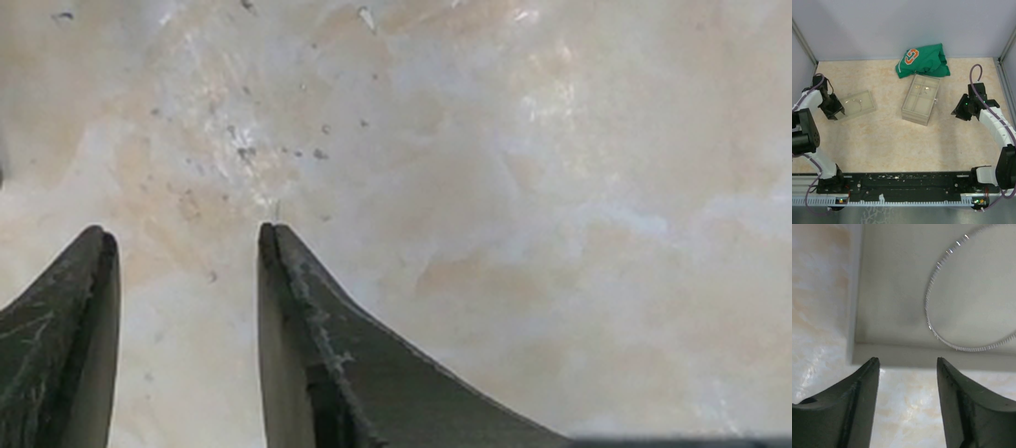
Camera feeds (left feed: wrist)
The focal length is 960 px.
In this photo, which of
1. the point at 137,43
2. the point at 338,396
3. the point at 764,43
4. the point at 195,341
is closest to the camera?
the point at 338,396

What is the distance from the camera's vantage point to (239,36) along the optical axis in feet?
0.76

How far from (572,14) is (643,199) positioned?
1.83 inches

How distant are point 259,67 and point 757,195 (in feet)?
0.38

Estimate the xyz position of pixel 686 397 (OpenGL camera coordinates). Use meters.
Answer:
(0.068, -0.041, -0.254)

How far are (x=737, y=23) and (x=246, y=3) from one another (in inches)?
4.23

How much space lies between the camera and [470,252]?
0.25 meters

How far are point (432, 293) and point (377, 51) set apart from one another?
0.07m

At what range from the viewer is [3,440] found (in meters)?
0.07

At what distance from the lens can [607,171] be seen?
8.98 inches

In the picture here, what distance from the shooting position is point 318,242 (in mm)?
258

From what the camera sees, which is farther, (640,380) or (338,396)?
(640,380)

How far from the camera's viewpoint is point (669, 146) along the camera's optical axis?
22.2cm

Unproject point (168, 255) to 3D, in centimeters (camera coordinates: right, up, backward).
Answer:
(-6.6, -0.9, -27.3)

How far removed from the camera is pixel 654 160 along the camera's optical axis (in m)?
0.22

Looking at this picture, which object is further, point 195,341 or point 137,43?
point 195,341

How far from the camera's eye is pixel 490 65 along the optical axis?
0.727ft

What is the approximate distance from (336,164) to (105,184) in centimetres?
7.2

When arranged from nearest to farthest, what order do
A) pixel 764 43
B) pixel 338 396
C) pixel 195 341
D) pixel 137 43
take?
pixel 338 396, pixel 764 43, pixel 137 43, pixel 195 341

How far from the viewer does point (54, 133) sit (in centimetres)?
26.2

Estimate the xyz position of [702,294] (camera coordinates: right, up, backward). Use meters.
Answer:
(0.068, -0.015, -0.239)

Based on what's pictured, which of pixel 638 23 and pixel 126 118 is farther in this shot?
pixel 126 118

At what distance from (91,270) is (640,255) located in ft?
0.50
